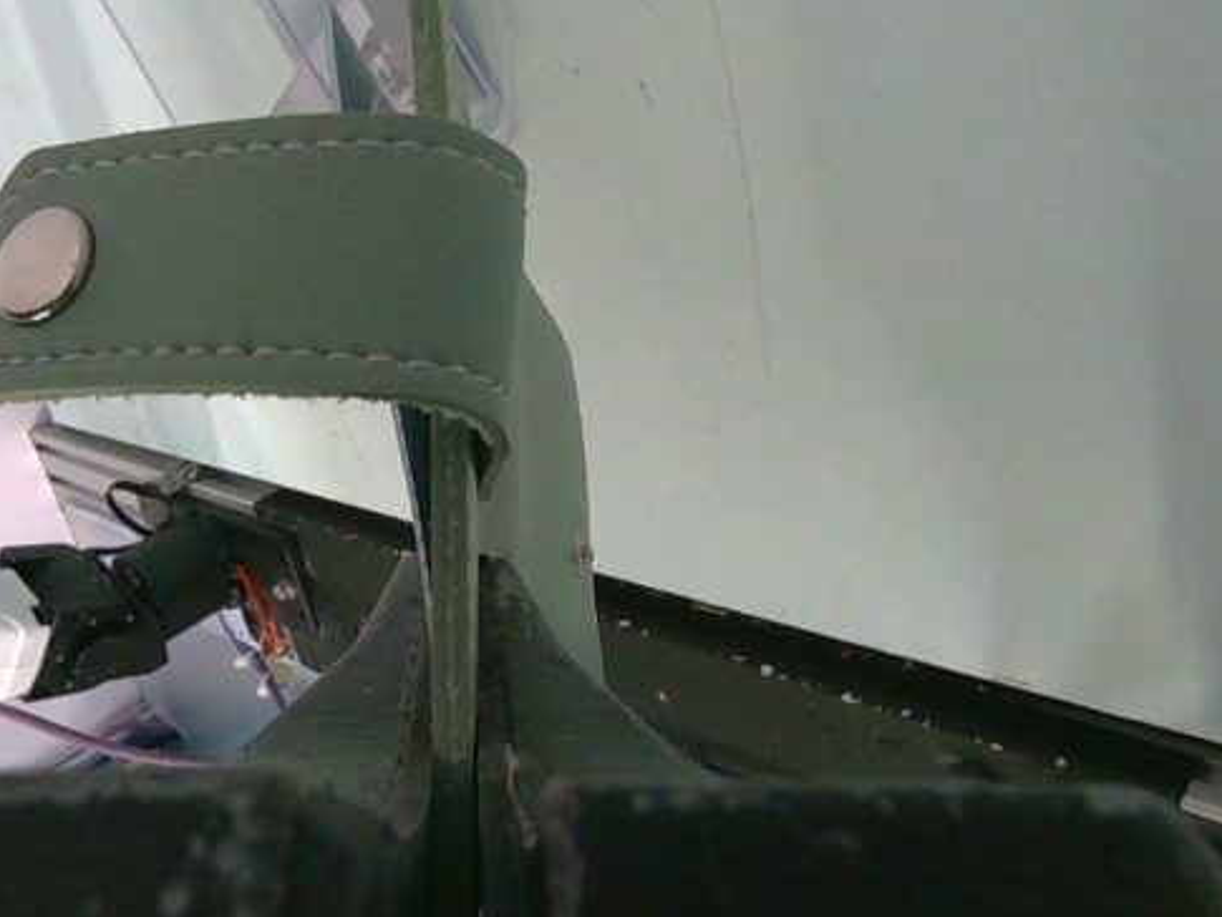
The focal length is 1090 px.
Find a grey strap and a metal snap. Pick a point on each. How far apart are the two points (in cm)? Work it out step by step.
Grey strap: at (248, 290), depth ≈ 8.7 cm
Metal snap: at (41, 263), depth ≈ 9.0 cm
Gap across the image ≈ 1.8 cm
Depth gap = 9.0 - 8.7 = 0.3 cm
Total distance = √(gap across the image² + depth gap²) = √(1.8² + 0.3²) = 1.8 cm
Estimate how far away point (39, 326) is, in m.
0.090
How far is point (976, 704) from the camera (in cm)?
33.4
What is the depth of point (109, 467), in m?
0.810
